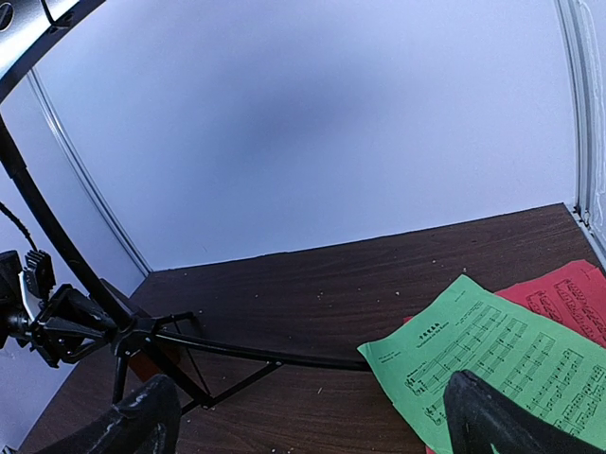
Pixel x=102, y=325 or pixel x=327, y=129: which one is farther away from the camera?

pixel x=327, y=129

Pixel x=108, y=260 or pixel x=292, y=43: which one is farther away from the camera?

pixel x=108, y=260

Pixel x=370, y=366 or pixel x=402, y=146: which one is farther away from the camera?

pixel x=402, y=146

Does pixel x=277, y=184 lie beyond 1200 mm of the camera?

no

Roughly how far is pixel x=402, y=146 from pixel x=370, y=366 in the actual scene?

~362 mm

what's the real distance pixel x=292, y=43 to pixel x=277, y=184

~278 mm

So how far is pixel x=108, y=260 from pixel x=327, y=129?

~778 mm

